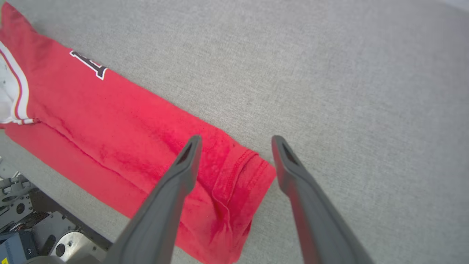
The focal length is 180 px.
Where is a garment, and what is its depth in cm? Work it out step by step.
Pixel: (108, 133)
Endpoints: (85, 190), (146, 89)
Span in the image = sqrt((146 - 85)**2 + (190 - 89)**2) = 118 px
True span ~ 13.0 cm
Depth = focal length * true span / span in the image = 180 * 13.0 / 118 = 19.8 cm
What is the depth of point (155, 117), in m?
0.200
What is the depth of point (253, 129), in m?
0.196
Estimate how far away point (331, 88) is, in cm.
20.5
